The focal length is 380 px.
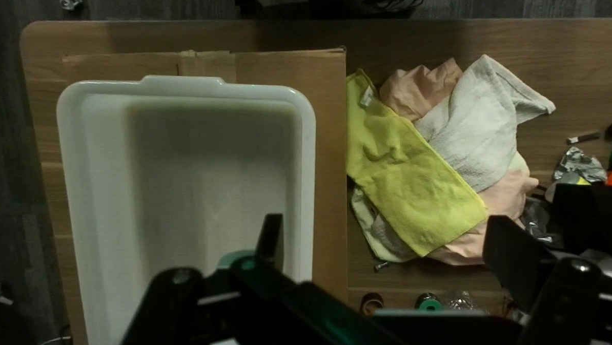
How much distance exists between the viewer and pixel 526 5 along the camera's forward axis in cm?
125.3

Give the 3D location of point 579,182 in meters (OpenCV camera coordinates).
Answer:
(0.512, 0.019, 0.692)

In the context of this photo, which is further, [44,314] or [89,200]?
[44,314]

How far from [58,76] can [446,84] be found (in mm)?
751

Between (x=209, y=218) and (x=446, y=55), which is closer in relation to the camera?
(x=209, y=218)

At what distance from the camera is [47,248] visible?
1695 mm

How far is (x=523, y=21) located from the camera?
665 millimetres

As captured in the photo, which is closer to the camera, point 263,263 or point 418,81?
point 263,263

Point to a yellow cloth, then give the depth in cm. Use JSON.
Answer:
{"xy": [415, 189], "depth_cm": 69.0}

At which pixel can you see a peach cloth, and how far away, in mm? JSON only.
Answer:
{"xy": [503, 194], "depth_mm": 664}

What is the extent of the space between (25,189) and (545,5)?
6.963 feet

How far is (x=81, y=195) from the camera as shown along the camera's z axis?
431mm

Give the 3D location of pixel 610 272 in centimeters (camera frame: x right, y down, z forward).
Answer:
(55.2, 18.1, 66.7)

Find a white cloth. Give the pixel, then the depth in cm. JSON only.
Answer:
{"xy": [472, 128], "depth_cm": 68.5}

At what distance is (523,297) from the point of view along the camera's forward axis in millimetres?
130

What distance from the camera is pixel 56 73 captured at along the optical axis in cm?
75.3

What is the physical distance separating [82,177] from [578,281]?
0.460 m

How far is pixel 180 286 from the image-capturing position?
103mm

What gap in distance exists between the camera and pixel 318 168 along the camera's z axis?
48.4 centimetres

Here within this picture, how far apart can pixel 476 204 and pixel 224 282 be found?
2.082ft
